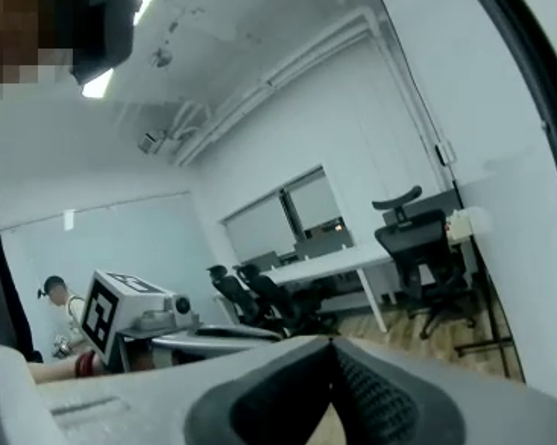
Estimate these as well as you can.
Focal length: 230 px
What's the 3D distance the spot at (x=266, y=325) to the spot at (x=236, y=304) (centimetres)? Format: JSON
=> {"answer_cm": 57.7}
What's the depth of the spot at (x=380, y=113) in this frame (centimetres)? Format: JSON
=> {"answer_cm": 216.8}
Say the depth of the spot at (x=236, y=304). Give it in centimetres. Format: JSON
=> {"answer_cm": 296.3}
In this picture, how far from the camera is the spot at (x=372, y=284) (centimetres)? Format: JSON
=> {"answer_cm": 248.8}
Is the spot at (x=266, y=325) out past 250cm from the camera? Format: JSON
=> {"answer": true}
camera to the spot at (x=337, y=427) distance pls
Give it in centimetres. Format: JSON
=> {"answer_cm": 112.1}
